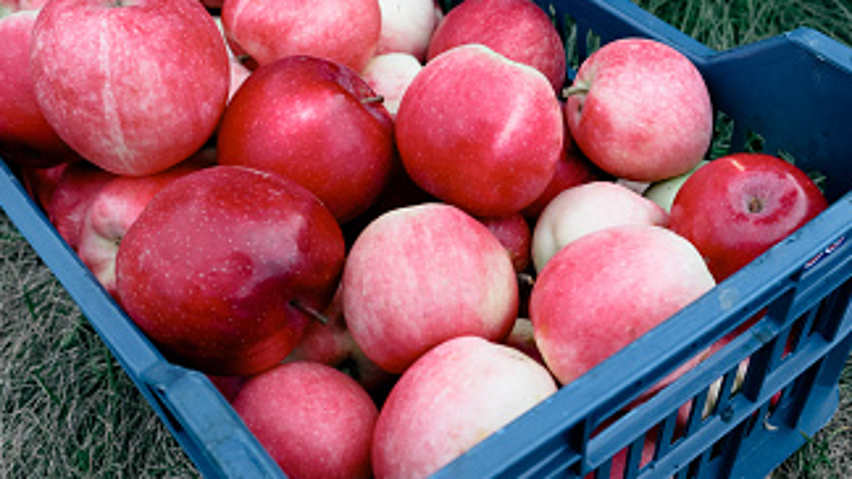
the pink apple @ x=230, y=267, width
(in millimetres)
80 millimetres
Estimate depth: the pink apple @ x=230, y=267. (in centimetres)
43.3 centimetres
